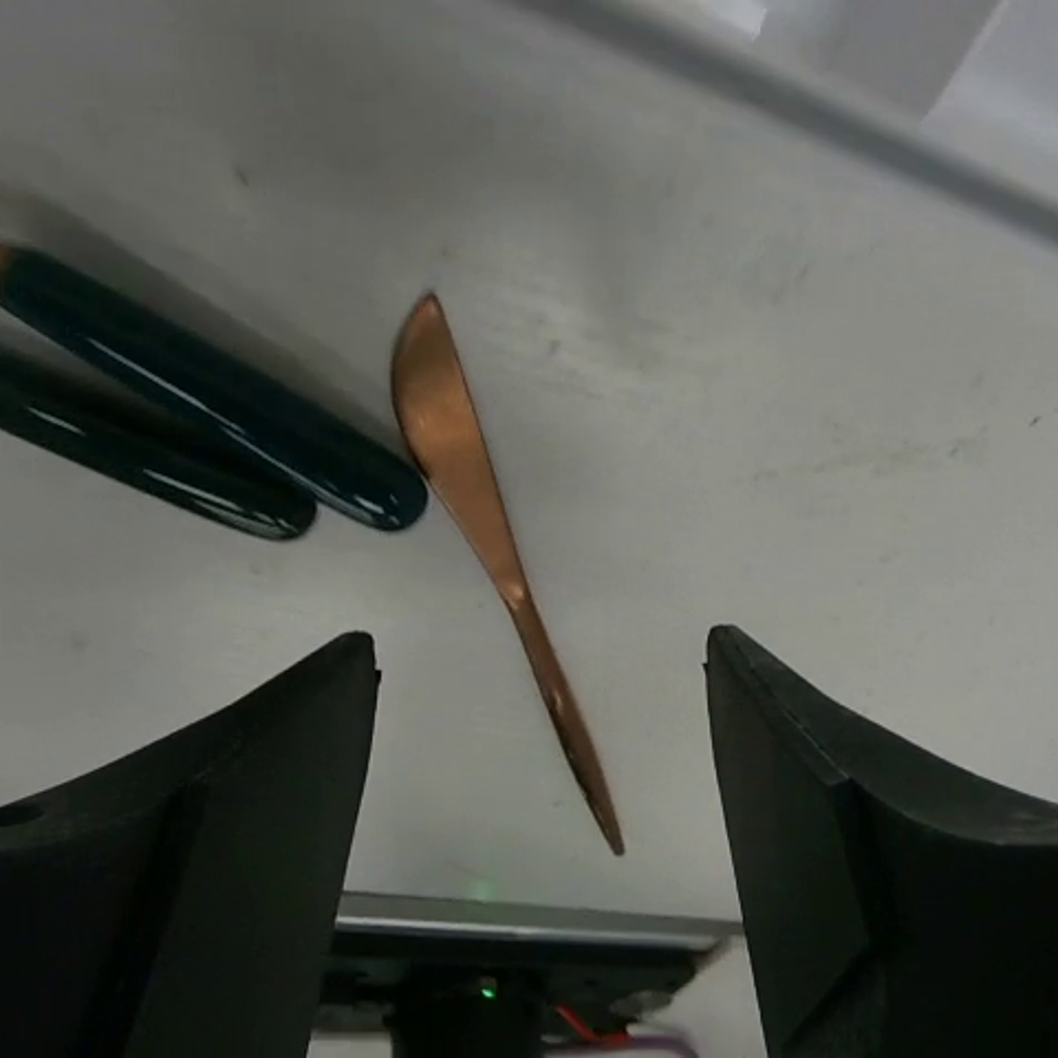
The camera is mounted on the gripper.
To get the dark green handle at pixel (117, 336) out of the picture by the shortest sideways route, do I slide it left or right?
Options: right | left
=> left
If this image were projected onto a see-through screen, is the dark green handle on the left or right for viewers on the projector's side?
Options: left | right
=> left
